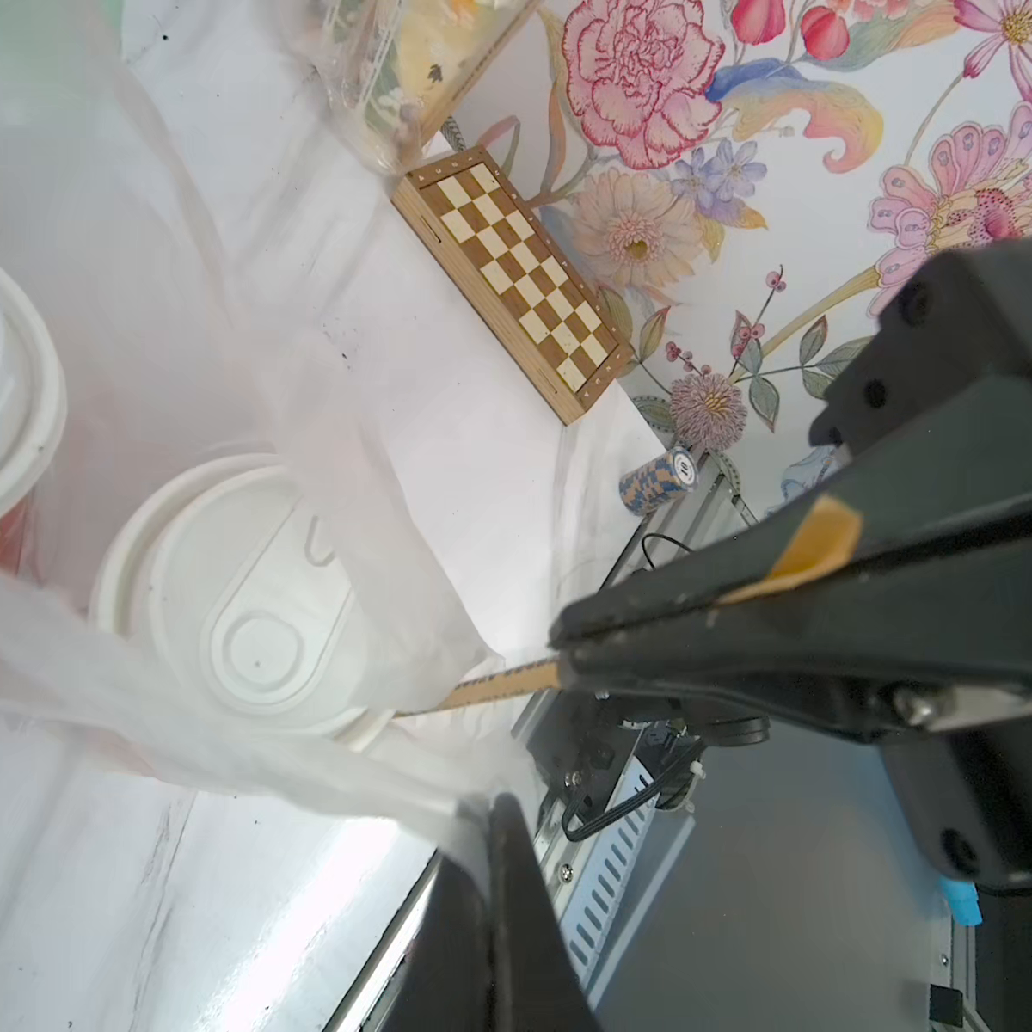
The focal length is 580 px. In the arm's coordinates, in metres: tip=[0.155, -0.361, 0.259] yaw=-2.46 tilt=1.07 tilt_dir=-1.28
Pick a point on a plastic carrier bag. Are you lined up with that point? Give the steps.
Plastic carrier bag: at (9, 500)
Going straight down, the gripper lands at: (193, 824)
Error right in the image ≈ -0.082 m
Error up in the image ≈ 0.055 m
Image right, in the arm's axes = (cos(yaw), sin(yaw)) = (cos(-2.46), sin(-2.46)) = (-0.777, -0.630)
Image up, in the arm's axes = (-sin(yaw), cos(yaw)) = (0.630, -0.777)
Move = error right × image right + error up × image up = -0.082 × (-0.777, -0.630) + 0.055 × (0.630, -0.777) = (0.098, 0.009) m
New position = tip + move = (0.155, -0.361) + (0.098, 0.009) = (0.253, -0.352) m
Distance to move = √(0.098² + 0.009²) = 0.098 m
Lined up (within 0.02 m)? 0.098 ≥ 0.02, so no
